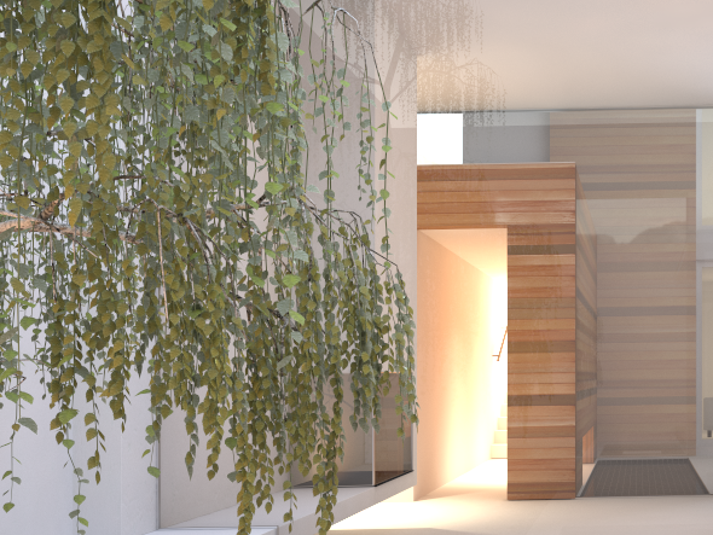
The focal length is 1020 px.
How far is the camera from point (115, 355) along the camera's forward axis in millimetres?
1938

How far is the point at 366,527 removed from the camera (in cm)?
428

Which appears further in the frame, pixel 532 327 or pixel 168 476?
pixel 168 476

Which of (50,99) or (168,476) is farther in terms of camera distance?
(168,476)

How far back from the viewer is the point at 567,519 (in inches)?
160

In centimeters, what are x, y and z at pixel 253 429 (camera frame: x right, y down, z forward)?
(-21, 35, 227)

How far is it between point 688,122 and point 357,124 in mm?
1378

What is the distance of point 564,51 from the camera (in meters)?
4.28

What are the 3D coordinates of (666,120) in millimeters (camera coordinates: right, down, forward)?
(1244, -626, 4131)

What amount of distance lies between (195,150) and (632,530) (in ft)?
7.71

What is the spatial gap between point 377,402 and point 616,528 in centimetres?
207

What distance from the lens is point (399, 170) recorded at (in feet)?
14.5

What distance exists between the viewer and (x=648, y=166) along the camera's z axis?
13.6ft

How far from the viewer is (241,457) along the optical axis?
2206 mm

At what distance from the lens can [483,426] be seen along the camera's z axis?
4.20 m

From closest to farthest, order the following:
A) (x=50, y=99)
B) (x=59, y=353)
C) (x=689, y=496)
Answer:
(x=50, y=99)
(x=59, y=353)
(x=689, y=496)

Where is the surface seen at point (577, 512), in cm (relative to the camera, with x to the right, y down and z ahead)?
(89, 100, 405)

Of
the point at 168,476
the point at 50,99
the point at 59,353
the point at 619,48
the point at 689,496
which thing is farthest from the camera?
the point at 168,476

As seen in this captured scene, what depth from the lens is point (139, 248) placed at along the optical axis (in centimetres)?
200

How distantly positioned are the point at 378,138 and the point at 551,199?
2.52 feet

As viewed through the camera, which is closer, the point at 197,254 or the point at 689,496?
the point at 197,254

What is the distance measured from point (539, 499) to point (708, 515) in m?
0.71

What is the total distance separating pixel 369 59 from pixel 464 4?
17.9 inches
